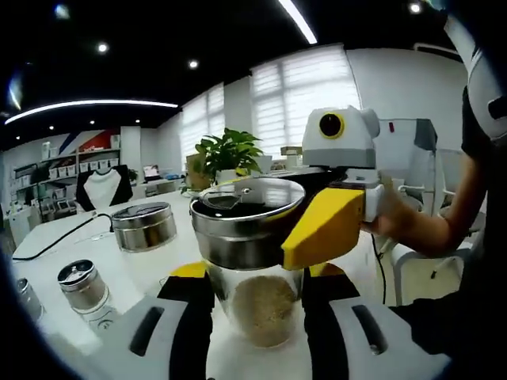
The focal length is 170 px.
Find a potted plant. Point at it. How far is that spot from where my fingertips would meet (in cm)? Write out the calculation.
Where the fingertips would meet: pixel (255, 252), depth ≈ 12.4 cm
Potted plant: pixel (230, 154), depth ≈ 86.5 cm
Ahead = object depth − fingertip depth = 86.5 − 12.4 = 74.1 cm
Right of the fingertips ≈ -15.0 cm
Down from the fingertips ≈ -22.9 cm
Distance = √(ahead² + right² + down²) = √(74.1² + (-15.0)² + (-22.9)²) = 79.0 cm
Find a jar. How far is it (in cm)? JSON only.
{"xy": [268, 294], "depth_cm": 7.4}
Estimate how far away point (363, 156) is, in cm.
12.5
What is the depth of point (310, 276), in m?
0.084
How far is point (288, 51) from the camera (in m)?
2.011
